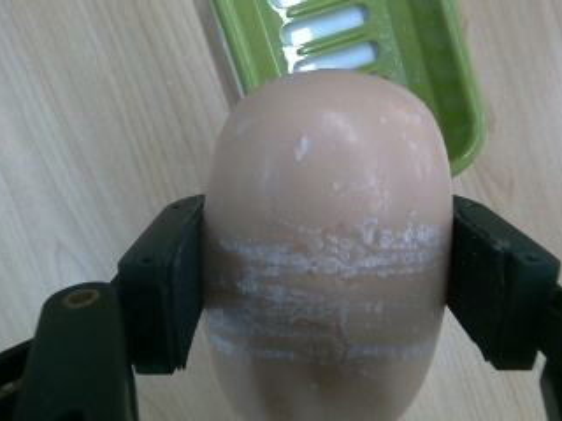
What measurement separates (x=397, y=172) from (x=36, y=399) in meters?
0.069

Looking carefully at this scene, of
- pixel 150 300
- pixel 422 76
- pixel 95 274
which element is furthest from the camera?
pixel 95 274

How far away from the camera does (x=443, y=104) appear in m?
0.162

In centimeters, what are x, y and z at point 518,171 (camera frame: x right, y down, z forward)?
(12.5, -2.1, 19.4)

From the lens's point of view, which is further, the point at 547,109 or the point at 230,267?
the point at 547,109

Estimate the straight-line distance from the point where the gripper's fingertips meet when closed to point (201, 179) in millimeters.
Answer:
92

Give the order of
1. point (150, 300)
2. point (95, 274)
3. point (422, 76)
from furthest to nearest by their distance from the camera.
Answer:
point (95, 274), point (422, 76), point (150, 300)

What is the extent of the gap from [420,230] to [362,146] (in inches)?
0.87

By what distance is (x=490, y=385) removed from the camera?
203mm

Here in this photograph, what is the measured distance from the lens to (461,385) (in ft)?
0.664

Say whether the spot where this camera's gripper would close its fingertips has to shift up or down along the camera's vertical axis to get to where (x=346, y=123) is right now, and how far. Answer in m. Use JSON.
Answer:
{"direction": "up", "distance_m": 0.026}

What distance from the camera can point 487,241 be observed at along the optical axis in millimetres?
75

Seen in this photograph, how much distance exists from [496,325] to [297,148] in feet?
0.172

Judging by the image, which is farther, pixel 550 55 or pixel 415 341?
pixel 550 55

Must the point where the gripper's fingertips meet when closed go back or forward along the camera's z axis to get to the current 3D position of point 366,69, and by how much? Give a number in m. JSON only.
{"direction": "forward", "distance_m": 0.054}

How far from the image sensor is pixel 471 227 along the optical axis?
8.2 centimetres

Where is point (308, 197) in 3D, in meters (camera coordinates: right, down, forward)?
(0.005, -0.003, 0.075)

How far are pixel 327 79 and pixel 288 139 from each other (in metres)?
0.016

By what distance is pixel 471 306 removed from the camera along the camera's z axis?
81mm

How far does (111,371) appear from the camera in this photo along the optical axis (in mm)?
55

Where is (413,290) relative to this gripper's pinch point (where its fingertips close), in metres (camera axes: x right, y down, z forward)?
(0.014, 0.009, -0.031)

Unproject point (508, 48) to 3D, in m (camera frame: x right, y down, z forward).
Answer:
(0.116, -0.083, 0.187)

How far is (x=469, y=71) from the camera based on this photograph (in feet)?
0.494

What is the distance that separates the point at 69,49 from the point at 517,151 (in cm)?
22.4

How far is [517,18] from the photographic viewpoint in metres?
0.186

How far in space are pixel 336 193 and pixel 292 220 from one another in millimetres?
10

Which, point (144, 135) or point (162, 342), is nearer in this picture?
point (162, 342)
